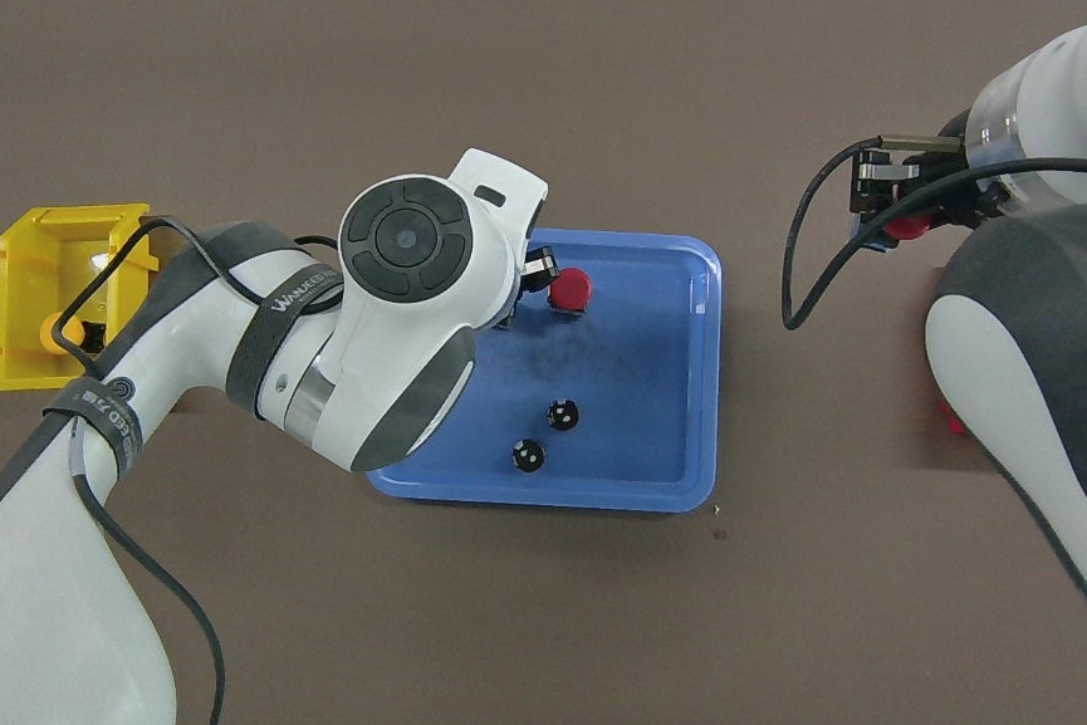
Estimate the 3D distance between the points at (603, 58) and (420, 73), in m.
0.19
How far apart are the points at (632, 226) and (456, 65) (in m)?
0.24
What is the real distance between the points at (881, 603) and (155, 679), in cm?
66.6
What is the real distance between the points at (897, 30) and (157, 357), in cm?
77.3
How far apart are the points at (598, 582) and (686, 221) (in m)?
0.36
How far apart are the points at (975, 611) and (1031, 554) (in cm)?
7.9
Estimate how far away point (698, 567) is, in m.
0.83
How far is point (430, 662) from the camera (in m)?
0.82
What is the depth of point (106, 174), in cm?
87.6
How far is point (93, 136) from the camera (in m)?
0.88
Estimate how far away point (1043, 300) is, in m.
0.30
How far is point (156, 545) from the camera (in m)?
0.82
